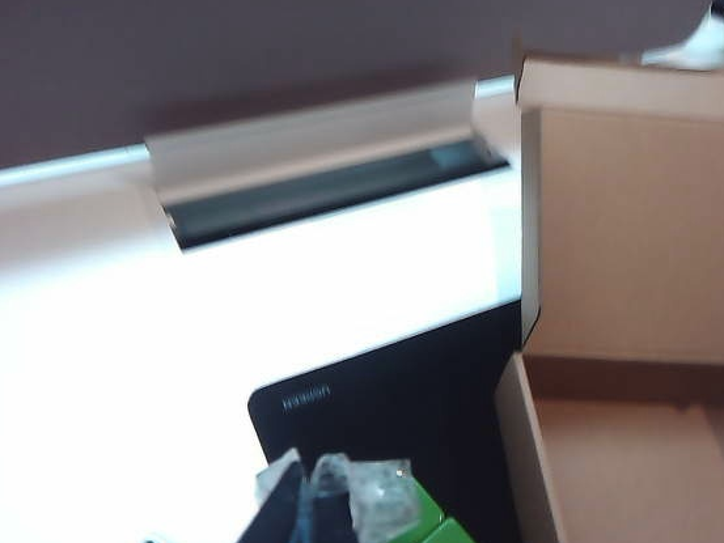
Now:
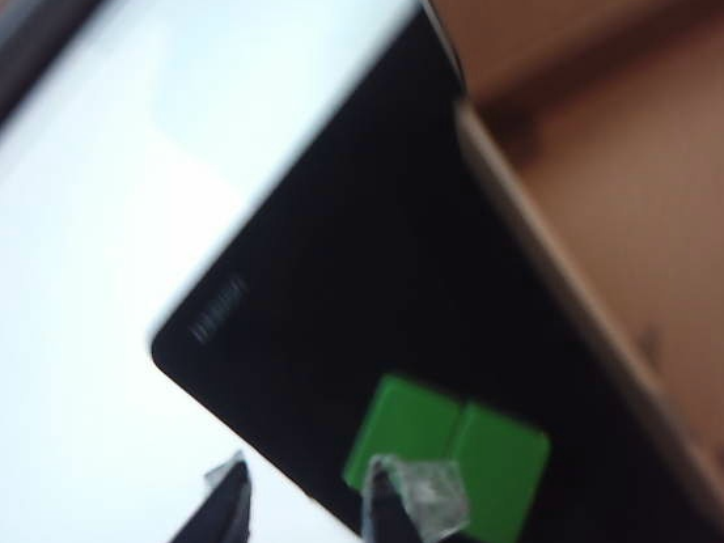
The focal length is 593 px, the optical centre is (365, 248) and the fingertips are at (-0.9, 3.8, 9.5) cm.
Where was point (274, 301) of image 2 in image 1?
[342, 411]
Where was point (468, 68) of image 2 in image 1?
[534, 333]
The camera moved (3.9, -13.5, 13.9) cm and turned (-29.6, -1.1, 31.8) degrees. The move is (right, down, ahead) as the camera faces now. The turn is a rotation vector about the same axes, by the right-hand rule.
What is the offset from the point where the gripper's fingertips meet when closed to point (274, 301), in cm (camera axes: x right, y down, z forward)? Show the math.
In image 1: (342, 411)
Lens distortion: small
With the camera's turn undone = (342, 411) rotated by (29.6, 1.1, -31.8) degrees = (358, 98)
Disparity in y = 98 - 301 = -203 px
Pixels from centre = 98 - 248 = -150 px
Depth = (focal length · move down - pixels from centre · move ahead) / disparity = (593 · (-13.5) - (-150) · 13.9) / (-203) = (-8005.5 - (-2085)) / (-203) = -5920.5 / (-203) = 29.2 cm
Right of the camera = (x - centre x) · depth / focal length = (274 - 365) · 29.2 / 593 = -4.5 cm
Down from the camera = (y - centre y) · depth / focal length = (301 - 248) · 29.2 / 593 = 2.6 cm
Offset = (right, down, depth) - fingertips = (-4.5, 2.6, 29.2) - (-0.9, 3.8, 9.5) = (-3.6, -1.2, 19.7) cm
Between the fingers? no
